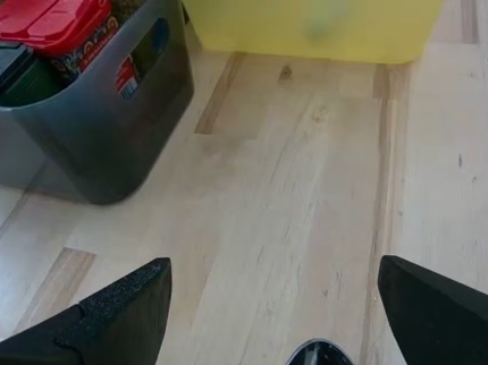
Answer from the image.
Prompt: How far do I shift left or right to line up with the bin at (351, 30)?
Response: right by 6.2 centimeters

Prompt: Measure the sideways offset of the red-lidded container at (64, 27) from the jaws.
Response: left by 9.4 centimeters

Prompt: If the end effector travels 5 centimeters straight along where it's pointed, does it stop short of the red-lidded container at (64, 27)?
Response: yes

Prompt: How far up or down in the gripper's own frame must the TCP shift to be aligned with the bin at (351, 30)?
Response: up by 8.4 centimeters

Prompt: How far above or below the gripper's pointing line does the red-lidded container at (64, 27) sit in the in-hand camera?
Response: up by 7.7 centimeters

